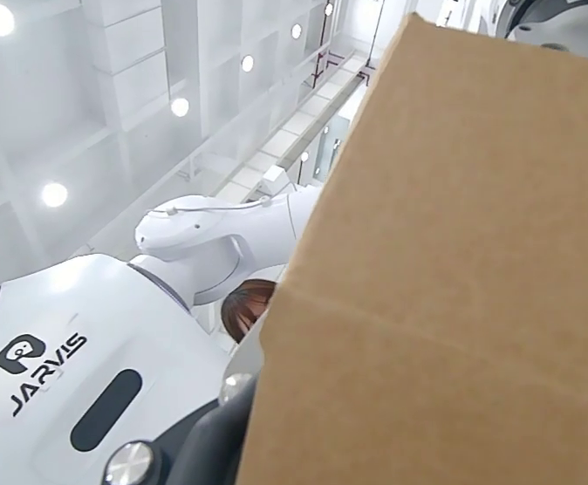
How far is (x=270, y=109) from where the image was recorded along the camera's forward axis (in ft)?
21.944

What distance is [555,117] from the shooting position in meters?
0.076

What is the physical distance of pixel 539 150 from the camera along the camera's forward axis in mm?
71

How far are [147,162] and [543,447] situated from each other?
561.7cm

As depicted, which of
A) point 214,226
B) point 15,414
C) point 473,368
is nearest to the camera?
point 473,368

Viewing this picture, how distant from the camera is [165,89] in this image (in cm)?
509.2

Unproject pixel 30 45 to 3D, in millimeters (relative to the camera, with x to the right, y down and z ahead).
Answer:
(-2378, -1764, 3927)

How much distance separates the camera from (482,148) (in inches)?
2.84

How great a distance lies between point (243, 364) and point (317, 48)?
25.778ft

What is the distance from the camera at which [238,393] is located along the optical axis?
8.2cm

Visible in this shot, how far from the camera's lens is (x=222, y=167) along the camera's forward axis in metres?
6.211

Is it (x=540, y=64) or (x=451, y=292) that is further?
(x=540, y=64)

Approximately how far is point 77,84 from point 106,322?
4801 mm

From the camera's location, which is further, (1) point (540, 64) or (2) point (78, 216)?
(2) point (78, 216)

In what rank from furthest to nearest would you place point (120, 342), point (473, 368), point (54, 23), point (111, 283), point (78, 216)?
1. point (78, 216)
2. point (54, 23)
3. point (111, 283)
4. point (120, 342)
5. point (473, 368)

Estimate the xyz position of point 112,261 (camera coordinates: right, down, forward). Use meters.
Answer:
(-0.197, 0.021, 0.470)

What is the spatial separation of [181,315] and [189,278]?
100mm

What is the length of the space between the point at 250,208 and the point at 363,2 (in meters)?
7.391

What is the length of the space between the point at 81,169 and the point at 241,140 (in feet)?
7.899

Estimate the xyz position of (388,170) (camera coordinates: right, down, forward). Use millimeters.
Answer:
(15, -12, 70)

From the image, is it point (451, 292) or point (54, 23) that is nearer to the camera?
point (451, 292)

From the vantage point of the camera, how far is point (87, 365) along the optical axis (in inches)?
13.65

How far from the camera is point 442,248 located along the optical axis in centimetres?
6.0
